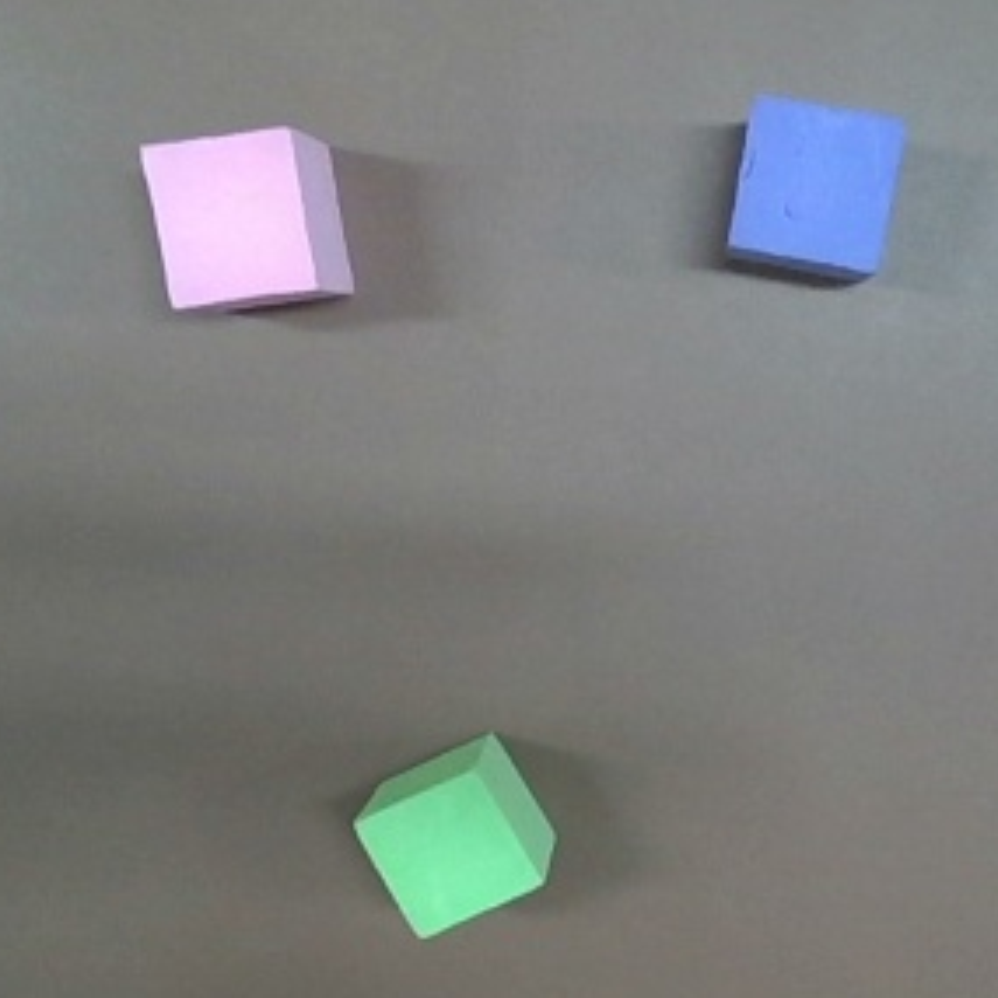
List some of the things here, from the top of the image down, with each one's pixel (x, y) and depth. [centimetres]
blue cube: [817, 183]; 52.3 cm
pink cube: [246, 218]; 51.8 cm
green cube: [456, 835]; 56.5 cm

